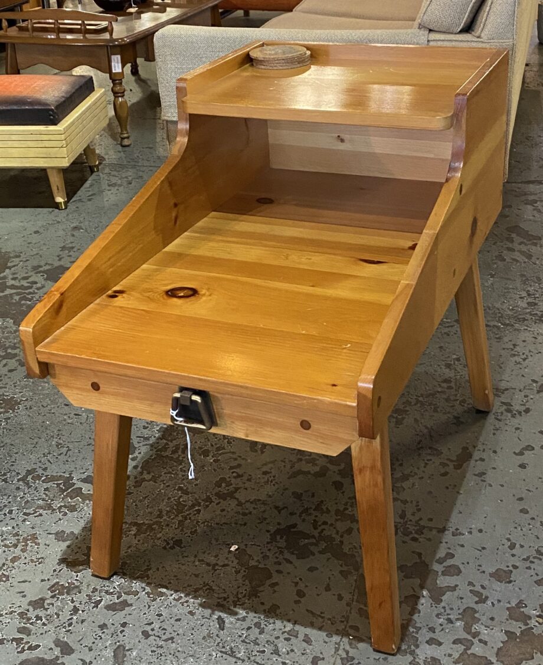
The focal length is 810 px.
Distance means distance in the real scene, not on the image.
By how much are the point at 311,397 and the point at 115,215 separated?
2.13 metres

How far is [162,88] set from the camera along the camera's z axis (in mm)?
3152

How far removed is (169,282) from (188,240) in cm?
16

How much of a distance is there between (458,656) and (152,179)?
0.93 metres

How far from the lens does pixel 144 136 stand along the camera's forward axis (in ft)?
12.6

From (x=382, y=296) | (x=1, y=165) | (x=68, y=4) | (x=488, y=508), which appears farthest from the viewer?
(x=68, y=4)

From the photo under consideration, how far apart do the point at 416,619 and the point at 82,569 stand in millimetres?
607

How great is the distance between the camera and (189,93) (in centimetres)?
136

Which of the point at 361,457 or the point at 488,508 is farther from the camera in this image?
the point at 488,508

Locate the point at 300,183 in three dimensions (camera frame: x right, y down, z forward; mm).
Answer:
(59, -309, 1679)

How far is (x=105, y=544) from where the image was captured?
4.68ft

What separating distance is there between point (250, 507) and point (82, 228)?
5.31 feet

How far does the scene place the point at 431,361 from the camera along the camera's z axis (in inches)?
80.8

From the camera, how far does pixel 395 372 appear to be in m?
1.08

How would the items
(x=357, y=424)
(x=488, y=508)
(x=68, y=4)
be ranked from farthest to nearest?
(x=68, y=4)
(x=488, y=508)
(x=357, y=424)

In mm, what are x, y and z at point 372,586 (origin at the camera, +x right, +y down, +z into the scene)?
(154, 388, 1239)

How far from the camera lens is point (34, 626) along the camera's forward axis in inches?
54.2

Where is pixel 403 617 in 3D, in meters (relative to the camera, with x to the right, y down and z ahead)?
(0.22, 0.47, 1.35)

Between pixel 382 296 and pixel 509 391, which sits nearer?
pixel 382 296

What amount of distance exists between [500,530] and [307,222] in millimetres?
682

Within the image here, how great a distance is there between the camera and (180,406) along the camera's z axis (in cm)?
111

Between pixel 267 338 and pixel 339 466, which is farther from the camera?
pixel 339 466

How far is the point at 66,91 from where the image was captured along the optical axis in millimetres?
3135
